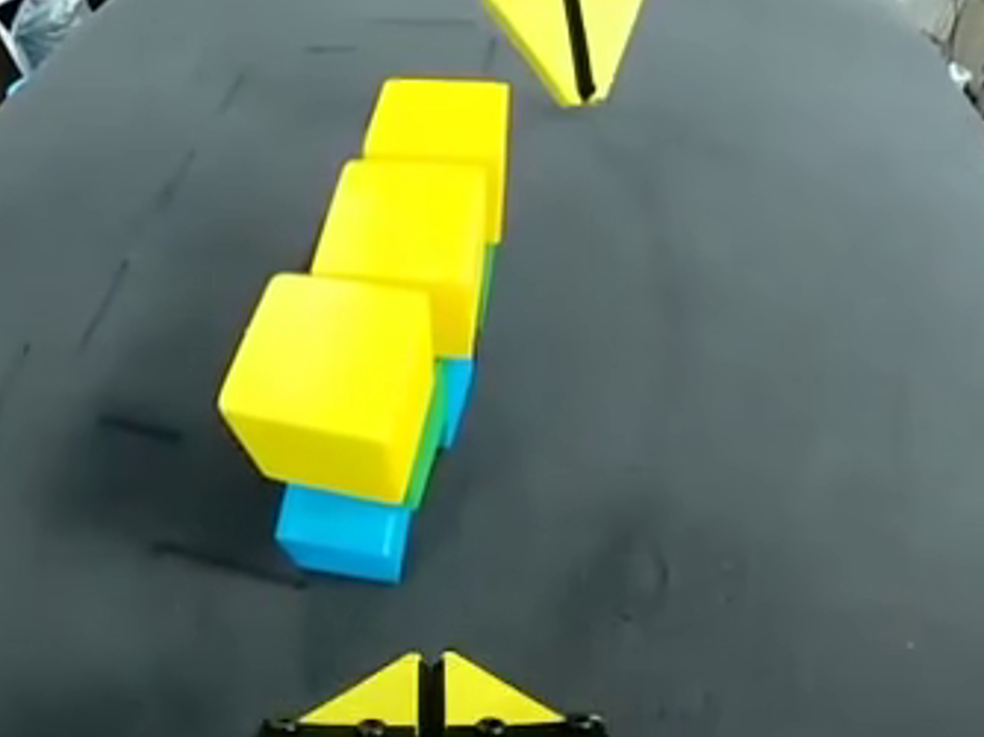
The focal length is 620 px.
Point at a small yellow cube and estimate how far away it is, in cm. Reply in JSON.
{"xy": [405, 222], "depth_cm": 11.4}
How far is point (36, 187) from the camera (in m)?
0.272
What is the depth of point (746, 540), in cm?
17.0
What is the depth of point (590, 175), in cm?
23.8
